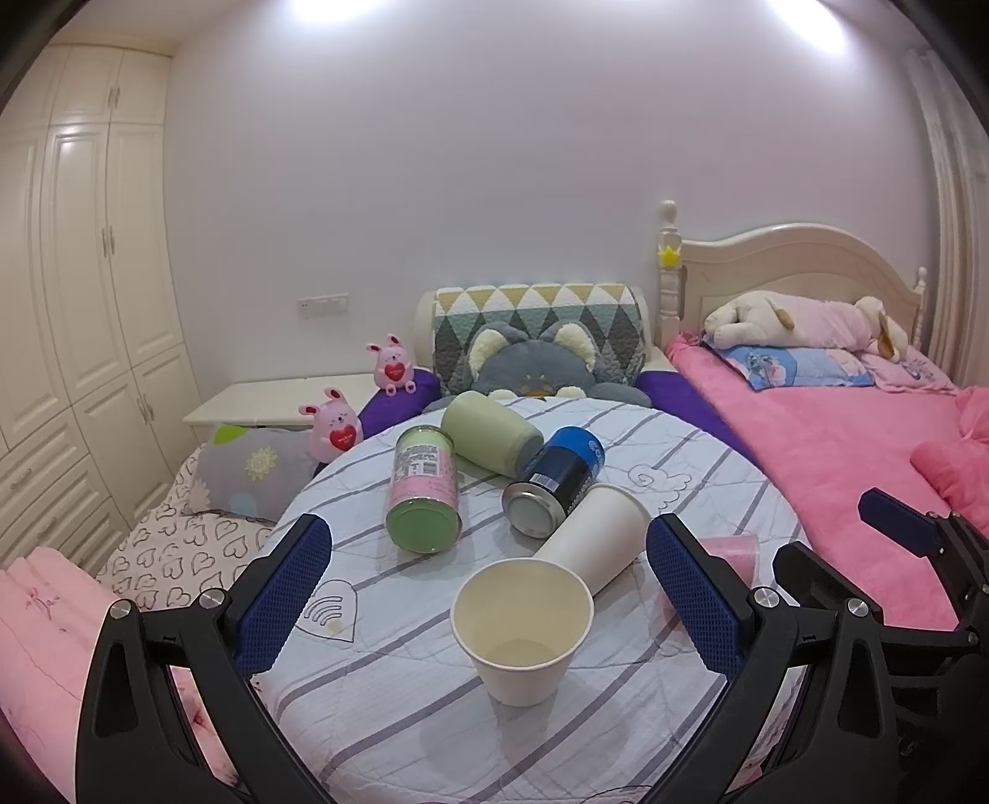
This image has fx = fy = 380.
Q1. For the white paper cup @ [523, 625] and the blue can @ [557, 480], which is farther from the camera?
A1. The blue can.

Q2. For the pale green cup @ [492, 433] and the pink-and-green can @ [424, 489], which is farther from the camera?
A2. The pale green cup.

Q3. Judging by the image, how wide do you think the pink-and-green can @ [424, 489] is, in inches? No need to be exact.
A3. ~2 in.

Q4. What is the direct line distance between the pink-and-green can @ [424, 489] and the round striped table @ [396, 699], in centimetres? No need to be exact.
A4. ~17 cm.

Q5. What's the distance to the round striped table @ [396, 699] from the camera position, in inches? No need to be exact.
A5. ~8 in.

